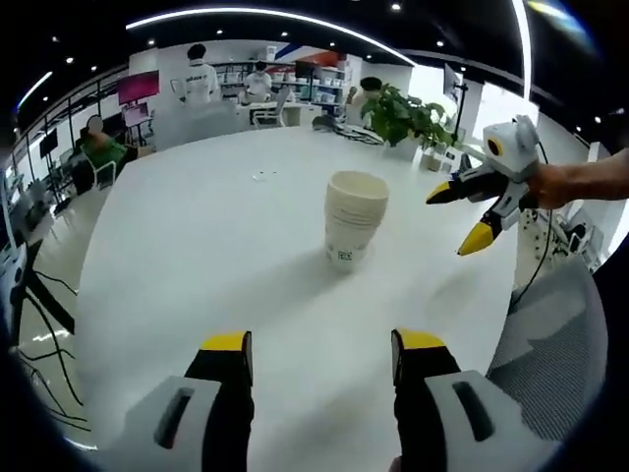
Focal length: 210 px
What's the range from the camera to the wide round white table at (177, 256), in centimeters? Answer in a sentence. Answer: Seen from the camera, the wide round white table at (177, 256) lies at a depth of 26.7 cm.
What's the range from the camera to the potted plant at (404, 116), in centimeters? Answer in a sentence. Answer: Seen from the camera, the potted plant at (404, 116) lies at a depth of 61.7 cm.
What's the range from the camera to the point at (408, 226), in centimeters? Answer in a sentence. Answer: Seen from the camera, the point at (408, 226) lies at a depth of 38.6 cm.
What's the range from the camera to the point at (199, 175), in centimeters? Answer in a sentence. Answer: Seen from the camera, the point at (199, 175) lies at a depth of 48.7 cm.
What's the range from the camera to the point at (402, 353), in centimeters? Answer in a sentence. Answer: Seen from the camera, the point at (402, 353) lies at a depth of 7.7 cm.
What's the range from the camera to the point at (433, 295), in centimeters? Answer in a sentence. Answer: Seen from the camera, the point at (433, 295) lies at a depth of 25.9 cm.
